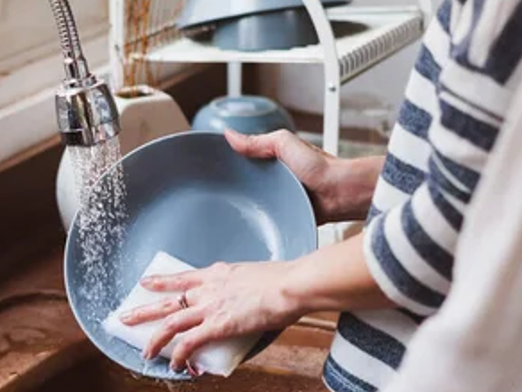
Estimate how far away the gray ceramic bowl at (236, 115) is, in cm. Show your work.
Edges: (191, 123), (293, 123)
Real span ~ 13.7 cm
Apparent span = 293 - 191 = 102 px
Focal length ~ 1460 px
Distance from the camera = focal length * real span / apparent span = 1460 * 13.7 / 102 = 196.1 cm
